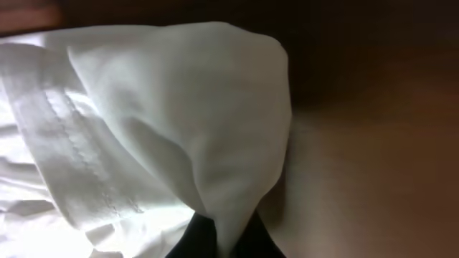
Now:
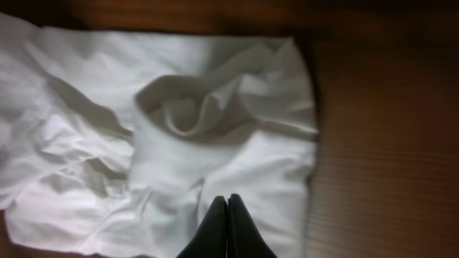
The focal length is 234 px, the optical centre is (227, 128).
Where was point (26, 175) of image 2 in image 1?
out of view
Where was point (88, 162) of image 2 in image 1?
out of view
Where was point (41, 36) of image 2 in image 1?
out of view
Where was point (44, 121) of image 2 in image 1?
out of view
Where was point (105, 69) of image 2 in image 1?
out of view
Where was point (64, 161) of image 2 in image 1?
out of view
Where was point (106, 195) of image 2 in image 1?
out of view
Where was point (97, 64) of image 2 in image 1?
out of view
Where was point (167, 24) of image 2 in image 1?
out of view
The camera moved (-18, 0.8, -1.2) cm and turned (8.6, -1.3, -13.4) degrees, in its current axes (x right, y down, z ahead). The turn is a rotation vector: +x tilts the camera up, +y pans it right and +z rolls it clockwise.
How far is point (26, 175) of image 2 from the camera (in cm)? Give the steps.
Same point in image 1: out of view, so can't triangulate
Depth: about 21.9 cm
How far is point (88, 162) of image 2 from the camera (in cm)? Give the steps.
Same point in image 1: out of view, so can't triangulate
Depth: about 22.7 cm
